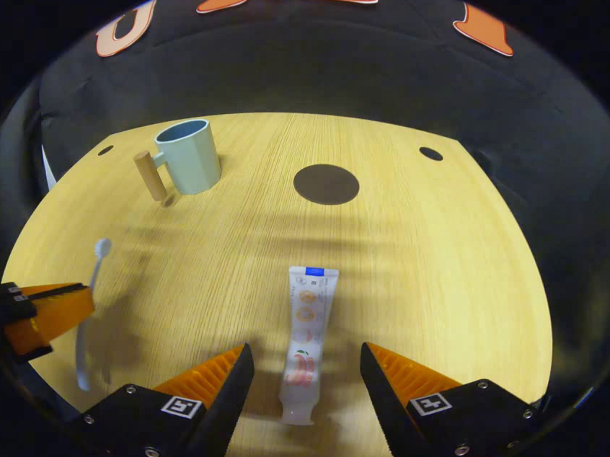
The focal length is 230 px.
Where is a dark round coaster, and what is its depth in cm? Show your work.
Position in the image: (326, 184)
Edges: (293, 184), (359, 184)
Span in pixels = 359 − 293 = 66 px
Physical span ≈ 9.7 cm
Distance from the camera = focal length × physical span / span in pixels = 230 × 9.7 / 66 = 33.8 cm
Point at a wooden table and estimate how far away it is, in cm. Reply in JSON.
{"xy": [430, 270], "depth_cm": 24.1}
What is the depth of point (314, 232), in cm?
27.1
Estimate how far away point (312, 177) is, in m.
0.330
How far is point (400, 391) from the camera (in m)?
0.083
